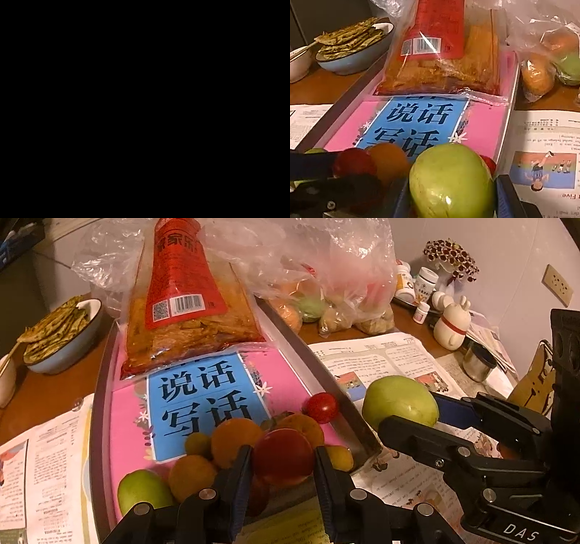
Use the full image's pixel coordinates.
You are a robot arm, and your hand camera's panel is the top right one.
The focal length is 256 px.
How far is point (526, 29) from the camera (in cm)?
27.6
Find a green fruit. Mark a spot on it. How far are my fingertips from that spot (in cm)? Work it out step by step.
Where the fingertips would meet: pixel (456, 186), depth: about 12.9 cm
Green fruit: pixel (452, 191), depth: about 10.2 cm
Forward = object depth - fingertip depth = 10.2 - 12.9 = -2.7 cm
Right of the fingertips: about -0.2 cm
Down from the fingertips: about -0.5 cm
Distance = sqrt(forward^2 + right^2 + down^2) = sqrt((-2.7)^2 + (-0.2)^2 + (-0.5)^2) = 2.8 cm
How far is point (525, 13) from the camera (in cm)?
26.9
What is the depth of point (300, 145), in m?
0.261
